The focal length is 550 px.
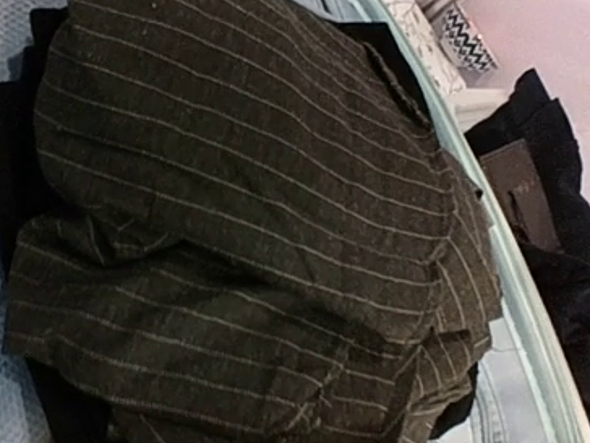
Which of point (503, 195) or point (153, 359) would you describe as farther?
point (503, 195)

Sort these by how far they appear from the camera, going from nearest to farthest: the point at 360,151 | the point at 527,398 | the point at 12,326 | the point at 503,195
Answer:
the point at 12,326, the point at 360,151, the point at 527,398, the point at 503,195

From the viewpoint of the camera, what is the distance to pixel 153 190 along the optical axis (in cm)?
17.0

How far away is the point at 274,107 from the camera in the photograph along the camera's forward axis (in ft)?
0.632

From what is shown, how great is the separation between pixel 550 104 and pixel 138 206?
20.91 inches

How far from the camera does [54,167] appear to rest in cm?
17.3

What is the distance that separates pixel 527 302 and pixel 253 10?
0.262m

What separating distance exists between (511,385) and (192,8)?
0.980 ft

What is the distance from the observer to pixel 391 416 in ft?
0.647

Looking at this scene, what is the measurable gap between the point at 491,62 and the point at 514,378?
1.775ft

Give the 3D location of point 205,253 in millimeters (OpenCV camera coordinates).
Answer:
(-31, 11, 188)

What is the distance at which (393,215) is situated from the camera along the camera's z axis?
21.4 cm

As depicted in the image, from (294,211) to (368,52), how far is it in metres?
0.133

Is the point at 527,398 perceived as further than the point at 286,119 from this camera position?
Yes

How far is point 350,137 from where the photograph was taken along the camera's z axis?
21.4cm

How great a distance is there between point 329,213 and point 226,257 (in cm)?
4.2

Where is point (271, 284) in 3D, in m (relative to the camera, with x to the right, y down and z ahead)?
(-0.008, 0.022, 0.189)

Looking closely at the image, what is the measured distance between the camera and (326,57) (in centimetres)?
23.5

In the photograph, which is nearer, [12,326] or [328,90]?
[12,326]

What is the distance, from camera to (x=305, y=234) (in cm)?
18.8

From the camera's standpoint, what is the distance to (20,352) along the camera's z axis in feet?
0.521

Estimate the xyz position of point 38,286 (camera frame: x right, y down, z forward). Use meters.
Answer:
(-0.086, 0.022, 0.171)

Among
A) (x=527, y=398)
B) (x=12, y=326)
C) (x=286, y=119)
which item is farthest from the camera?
(x=527, y=398)
